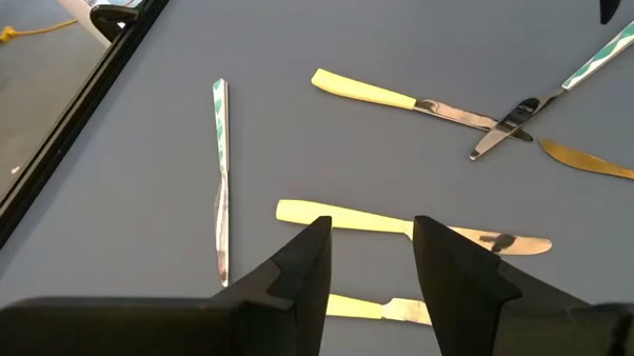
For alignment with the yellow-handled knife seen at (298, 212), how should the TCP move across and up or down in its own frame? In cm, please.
4.6 cm left; 7.7 cm down
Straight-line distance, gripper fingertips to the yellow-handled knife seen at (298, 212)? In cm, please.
around 18.6 cm
